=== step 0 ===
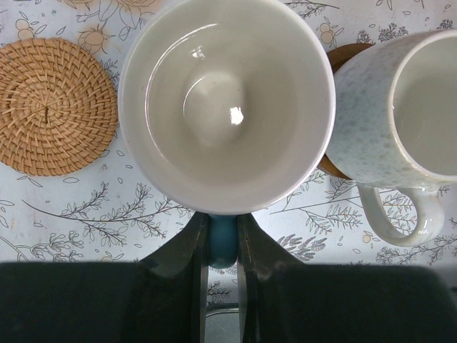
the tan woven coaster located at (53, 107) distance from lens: 198 millimeters
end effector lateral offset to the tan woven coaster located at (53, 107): 123 millimeters to the left
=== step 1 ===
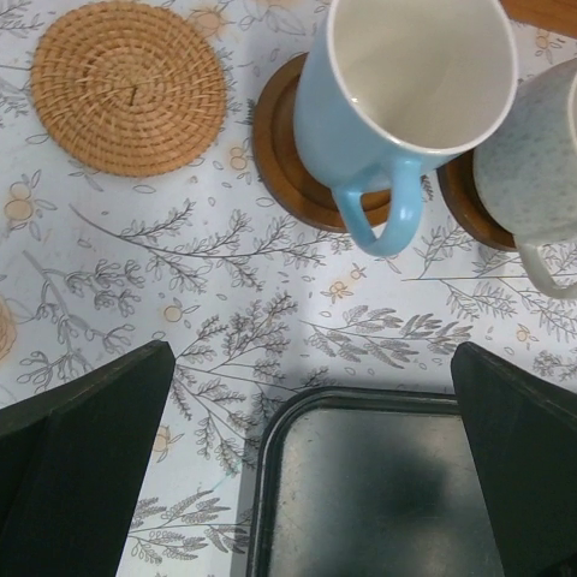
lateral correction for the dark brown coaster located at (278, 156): Left
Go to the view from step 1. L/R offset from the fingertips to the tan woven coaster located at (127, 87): 100 millimeters to the left
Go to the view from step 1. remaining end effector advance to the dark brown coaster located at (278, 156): 148 millimeters
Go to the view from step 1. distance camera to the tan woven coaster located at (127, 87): 248 millimeters
